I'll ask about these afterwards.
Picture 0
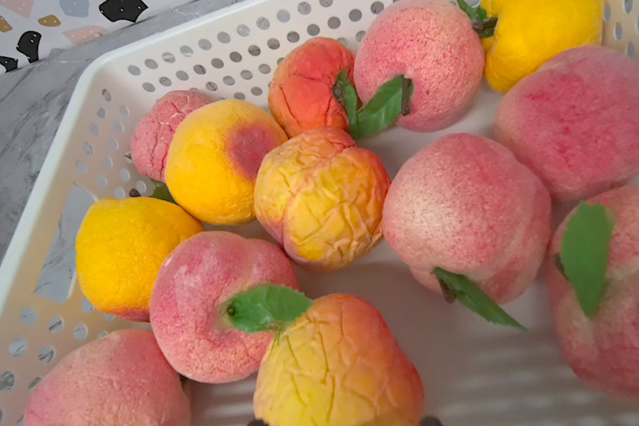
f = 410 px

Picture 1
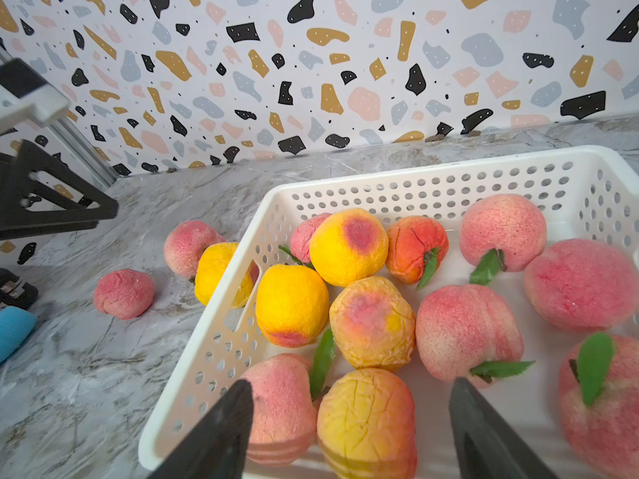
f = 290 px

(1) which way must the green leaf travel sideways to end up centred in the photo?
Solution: Left.
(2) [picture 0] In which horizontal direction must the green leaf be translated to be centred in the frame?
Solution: Left.
